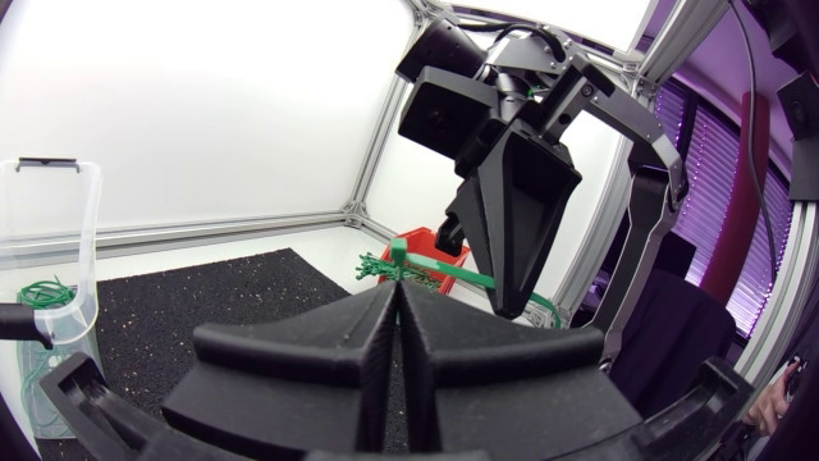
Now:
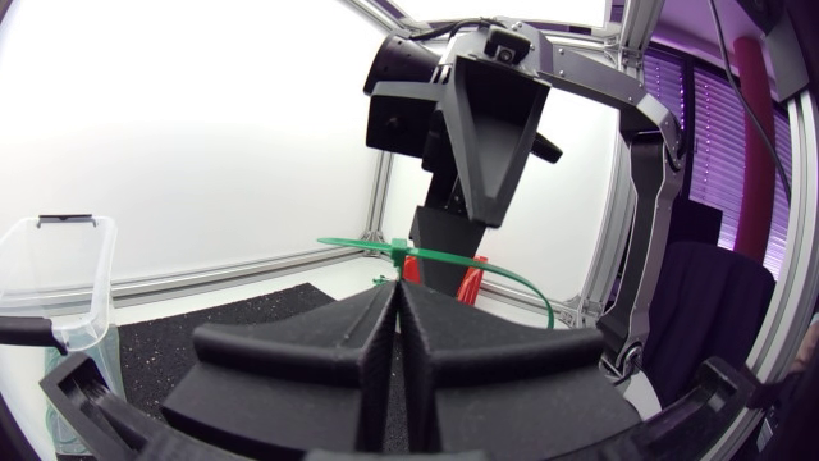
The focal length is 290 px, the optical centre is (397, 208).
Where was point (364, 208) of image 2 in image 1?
[351, 178]
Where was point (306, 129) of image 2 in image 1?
[310, 91]
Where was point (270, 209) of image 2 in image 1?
[260, 167]
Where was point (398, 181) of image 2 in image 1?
[390, 158]
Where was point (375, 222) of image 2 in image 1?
[360, 193]
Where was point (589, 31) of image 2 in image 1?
[611, 52]
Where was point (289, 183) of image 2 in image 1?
[284, 144]
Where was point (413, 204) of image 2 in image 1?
[402, 182]
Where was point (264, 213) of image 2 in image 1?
[253, 171]
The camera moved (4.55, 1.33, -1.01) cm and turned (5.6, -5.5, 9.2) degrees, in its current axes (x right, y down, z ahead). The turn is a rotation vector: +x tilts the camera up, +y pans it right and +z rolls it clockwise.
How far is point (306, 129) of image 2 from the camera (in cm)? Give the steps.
In image 1: (310, 91)
Lens distortion: too large to triangulate
Depth ≈ 69.2 cm
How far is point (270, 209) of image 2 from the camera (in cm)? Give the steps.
In image 1: (260, 167)
Lens distortion: too large to triangulate
Depth ≈ 65.6 cm
